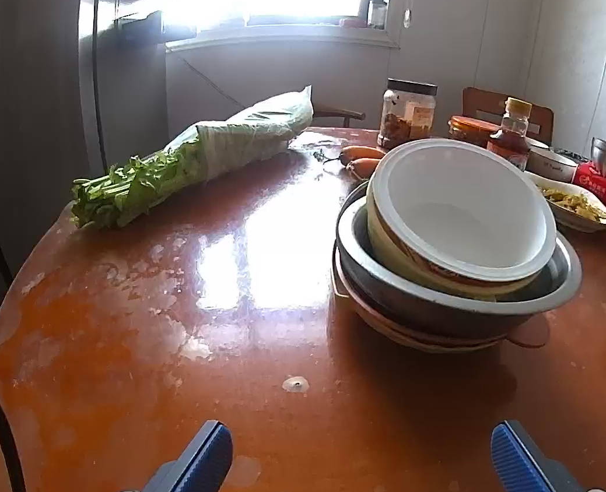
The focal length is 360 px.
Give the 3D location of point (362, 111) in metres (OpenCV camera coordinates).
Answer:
(0.224, -0.574, 1.415)

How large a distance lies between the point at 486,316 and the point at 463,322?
1.3cm

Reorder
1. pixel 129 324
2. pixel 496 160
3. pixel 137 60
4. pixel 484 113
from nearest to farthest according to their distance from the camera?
1. pixel 496 160
2. pixel 129 324
3. pixel 137 60
4. pixel 484 113

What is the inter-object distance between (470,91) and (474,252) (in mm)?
1260

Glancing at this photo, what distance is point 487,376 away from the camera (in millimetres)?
187

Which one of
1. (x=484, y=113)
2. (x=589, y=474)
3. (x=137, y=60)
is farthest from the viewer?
(x=484, y=113)

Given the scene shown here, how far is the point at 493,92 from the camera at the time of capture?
1176 mm

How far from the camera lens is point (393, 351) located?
0.208m

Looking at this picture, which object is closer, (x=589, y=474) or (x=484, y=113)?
(x=589, y=474)

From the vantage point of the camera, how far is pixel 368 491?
0.131m

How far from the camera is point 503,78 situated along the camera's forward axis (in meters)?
1.317

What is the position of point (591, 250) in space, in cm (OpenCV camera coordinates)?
(35.9, -1.4, 34.6)

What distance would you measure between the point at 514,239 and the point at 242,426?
0.188 m

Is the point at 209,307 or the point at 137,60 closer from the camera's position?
the point at 209,307

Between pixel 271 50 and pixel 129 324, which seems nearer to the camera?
pixel 129 324

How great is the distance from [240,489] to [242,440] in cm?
2.7

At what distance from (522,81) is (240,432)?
5.779ft

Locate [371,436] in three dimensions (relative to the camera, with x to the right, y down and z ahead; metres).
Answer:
(0.032, 0.094, 0.157)

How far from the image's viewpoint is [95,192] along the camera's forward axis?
353 mm

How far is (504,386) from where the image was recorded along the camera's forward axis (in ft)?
0.587

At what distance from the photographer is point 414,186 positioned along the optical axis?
213 mm

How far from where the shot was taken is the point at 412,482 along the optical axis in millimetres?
133

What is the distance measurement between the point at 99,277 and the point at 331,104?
1302 mm
